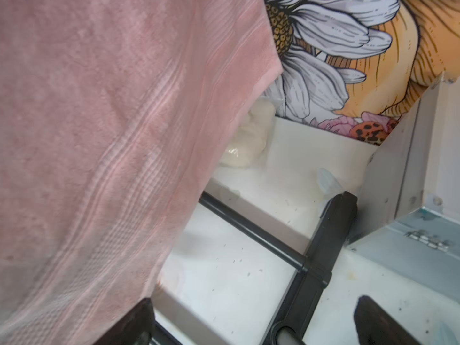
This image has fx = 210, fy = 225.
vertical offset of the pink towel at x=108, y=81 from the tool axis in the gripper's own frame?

Up: 82mm.

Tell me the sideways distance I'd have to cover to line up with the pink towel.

Left: 79mm.

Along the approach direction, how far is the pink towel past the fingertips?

62mm.

